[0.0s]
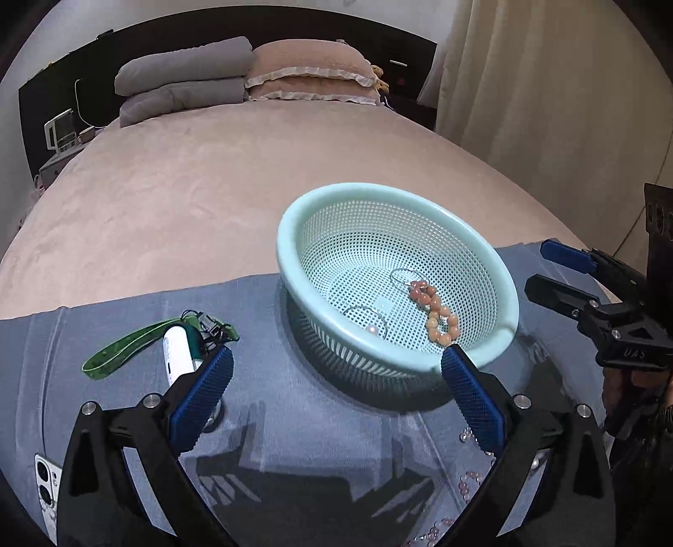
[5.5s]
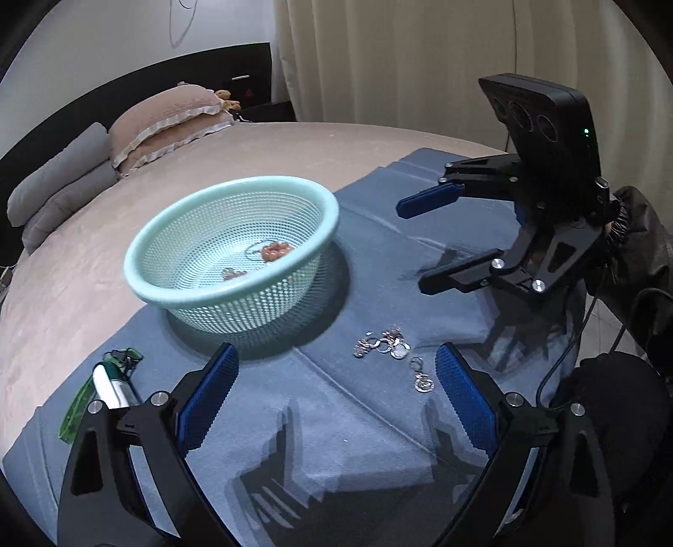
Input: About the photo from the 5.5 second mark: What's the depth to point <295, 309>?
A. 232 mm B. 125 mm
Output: A
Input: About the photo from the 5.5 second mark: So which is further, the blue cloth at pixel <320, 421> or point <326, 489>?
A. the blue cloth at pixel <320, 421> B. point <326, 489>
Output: A
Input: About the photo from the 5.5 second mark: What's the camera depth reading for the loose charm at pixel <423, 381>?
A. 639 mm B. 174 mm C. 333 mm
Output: B
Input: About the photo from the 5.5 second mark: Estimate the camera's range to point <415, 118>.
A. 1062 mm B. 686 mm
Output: A
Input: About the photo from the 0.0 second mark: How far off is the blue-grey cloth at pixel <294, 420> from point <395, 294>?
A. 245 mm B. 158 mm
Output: B
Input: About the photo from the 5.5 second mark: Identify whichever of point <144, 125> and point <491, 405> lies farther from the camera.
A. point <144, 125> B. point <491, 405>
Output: A
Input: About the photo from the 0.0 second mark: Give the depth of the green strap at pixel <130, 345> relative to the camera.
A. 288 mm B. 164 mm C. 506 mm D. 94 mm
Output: B
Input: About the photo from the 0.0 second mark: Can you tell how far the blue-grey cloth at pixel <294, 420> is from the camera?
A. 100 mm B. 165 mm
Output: B
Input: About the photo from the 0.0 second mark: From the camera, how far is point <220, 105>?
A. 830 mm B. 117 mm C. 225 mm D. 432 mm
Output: A
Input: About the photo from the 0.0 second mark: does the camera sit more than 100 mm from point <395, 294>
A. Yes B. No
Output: A
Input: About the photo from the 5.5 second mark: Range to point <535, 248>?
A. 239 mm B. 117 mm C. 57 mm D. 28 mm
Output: B
